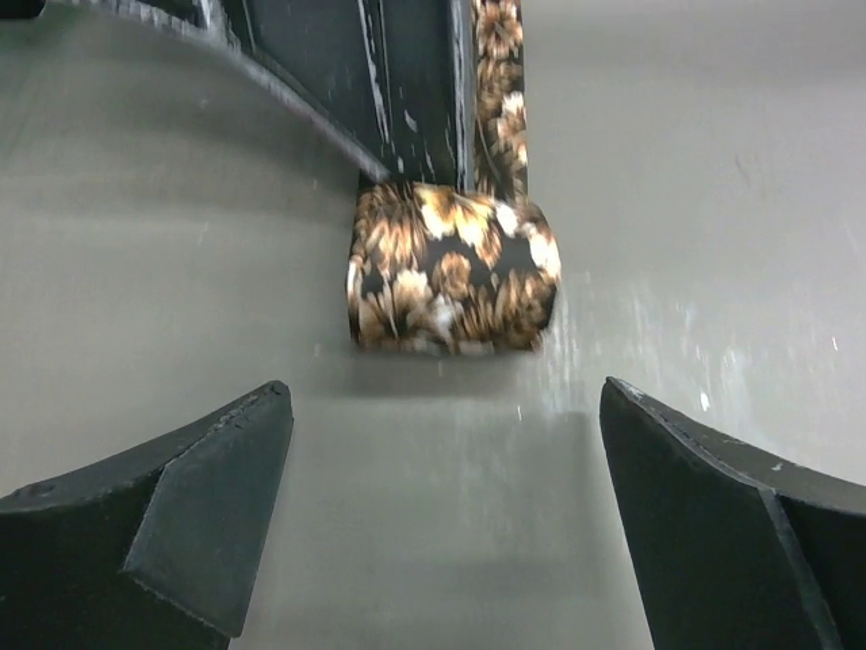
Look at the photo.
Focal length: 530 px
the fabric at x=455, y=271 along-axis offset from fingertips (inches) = 0.8
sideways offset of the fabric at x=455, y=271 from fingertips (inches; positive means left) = -0.1
